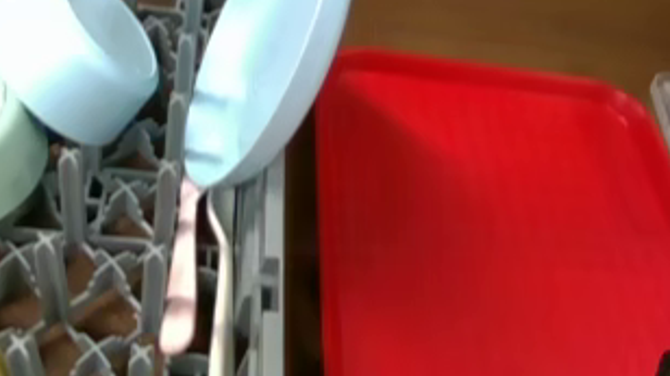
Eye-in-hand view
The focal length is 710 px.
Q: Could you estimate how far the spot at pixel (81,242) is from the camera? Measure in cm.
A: Looks like 41.9 cm.
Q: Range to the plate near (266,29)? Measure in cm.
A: The camera is 45.9 cm from the plate near (266,29).
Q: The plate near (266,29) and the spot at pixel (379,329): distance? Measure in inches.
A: ~8.1 in
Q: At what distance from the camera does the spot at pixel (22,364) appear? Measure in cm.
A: The spot at pixel (22,364) sits about 30.3 cm away.
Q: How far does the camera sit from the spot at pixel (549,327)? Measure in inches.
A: That's 18.9 in.
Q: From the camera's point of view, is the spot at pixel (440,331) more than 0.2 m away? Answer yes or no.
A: yes
